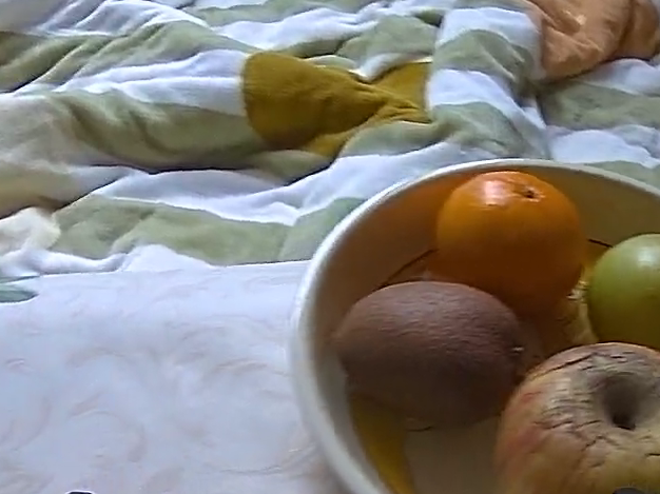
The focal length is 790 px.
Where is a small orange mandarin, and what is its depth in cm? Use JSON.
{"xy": [506, 234], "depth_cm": 27.9}
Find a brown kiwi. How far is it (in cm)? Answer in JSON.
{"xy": [430, 348], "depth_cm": 24.9}
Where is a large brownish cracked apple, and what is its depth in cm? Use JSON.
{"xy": [605, 419], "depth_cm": 20.5}
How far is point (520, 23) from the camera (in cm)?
74.4
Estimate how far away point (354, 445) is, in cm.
24.7
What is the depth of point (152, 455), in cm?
26.8
